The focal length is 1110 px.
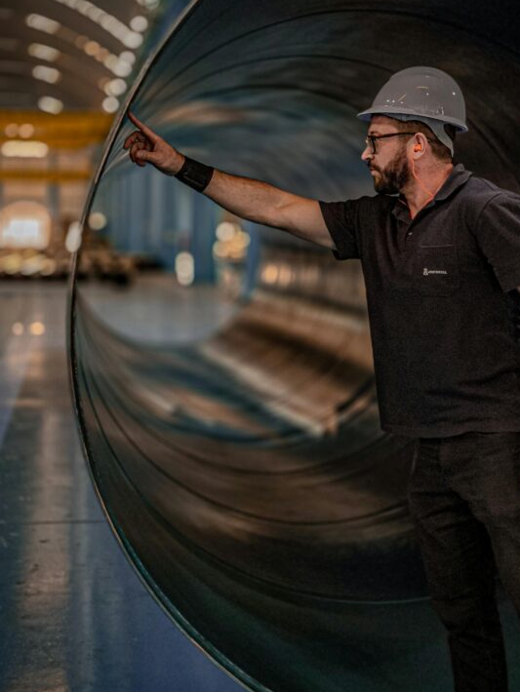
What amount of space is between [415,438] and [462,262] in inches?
19.8

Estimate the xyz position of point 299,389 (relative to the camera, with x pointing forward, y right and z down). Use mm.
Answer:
(10459, 369, 408)

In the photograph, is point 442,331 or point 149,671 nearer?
point 442,331

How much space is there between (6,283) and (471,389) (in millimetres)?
24652

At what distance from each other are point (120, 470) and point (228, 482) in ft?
9.46

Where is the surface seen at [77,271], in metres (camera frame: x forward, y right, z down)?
(3.03, -0.50, -0.20)

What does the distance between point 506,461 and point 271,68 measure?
4618 mm

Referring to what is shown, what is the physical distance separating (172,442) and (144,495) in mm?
2847

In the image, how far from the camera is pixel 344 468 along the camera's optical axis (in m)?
7.09

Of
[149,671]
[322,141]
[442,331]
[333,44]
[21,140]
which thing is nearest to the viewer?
[442,331]

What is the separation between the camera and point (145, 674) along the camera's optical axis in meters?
3.75

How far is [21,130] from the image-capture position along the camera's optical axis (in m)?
32.8

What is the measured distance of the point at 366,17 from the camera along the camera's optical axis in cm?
484

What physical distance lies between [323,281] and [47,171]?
157 feet

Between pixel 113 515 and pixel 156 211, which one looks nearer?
pixel 113 515

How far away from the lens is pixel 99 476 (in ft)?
10.4

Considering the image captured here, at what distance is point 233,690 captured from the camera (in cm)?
365

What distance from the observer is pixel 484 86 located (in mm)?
4796

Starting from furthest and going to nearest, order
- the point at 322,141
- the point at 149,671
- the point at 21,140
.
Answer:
the point at 21,140, the point at 322,141, the point at 149,671

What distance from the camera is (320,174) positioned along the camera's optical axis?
1088 cm

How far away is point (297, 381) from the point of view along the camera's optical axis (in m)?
10.8

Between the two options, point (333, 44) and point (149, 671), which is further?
point (333, 44)

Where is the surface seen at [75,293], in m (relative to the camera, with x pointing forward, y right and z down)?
(3.15, -0.52, -0.15)
